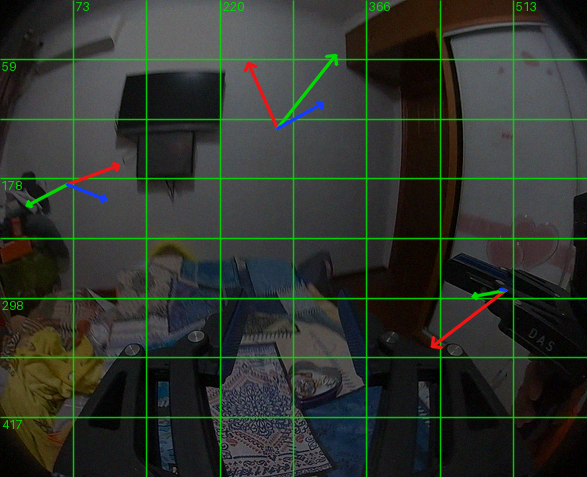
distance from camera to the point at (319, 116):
1.63 m
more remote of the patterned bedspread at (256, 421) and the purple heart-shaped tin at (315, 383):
the purple heart-shaped tin
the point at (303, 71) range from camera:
1.46 m
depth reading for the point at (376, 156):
1.97 m
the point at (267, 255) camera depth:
1.76 m
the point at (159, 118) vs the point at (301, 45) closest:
the point at (159, 118)
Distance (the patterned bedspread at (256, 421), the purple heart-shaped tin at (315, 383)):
0.13 m
